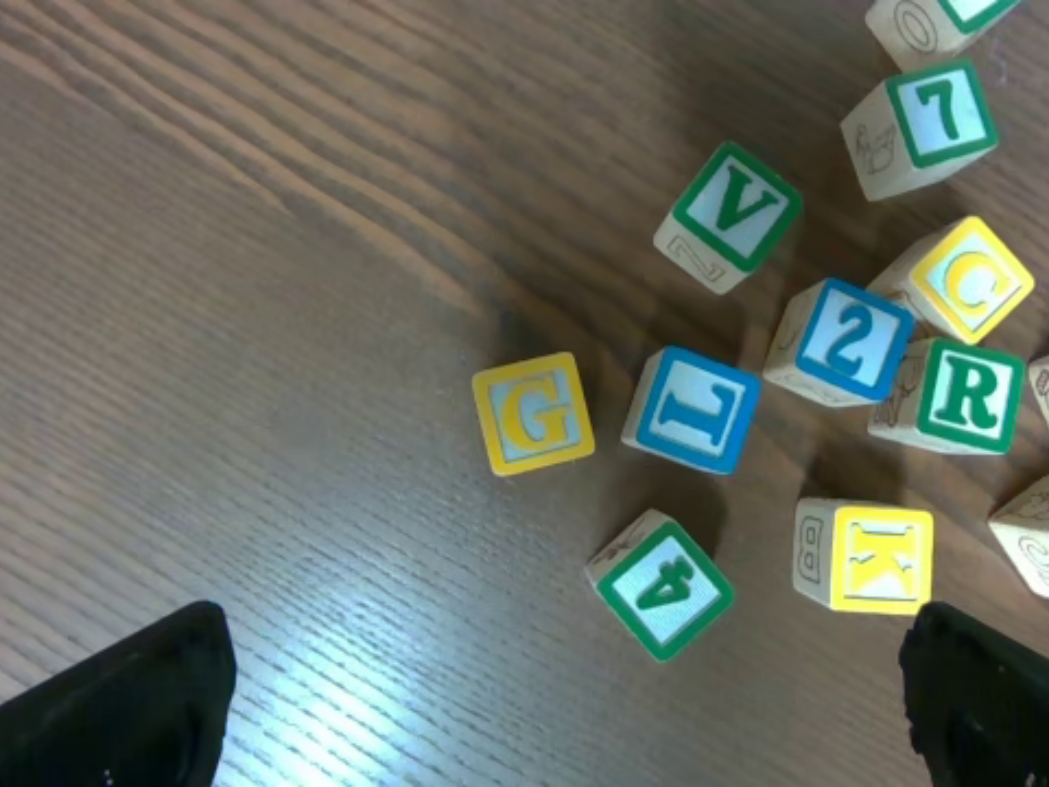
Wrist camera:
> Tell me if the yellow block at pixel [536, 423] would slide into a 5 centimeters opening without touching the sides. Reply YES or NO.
YES
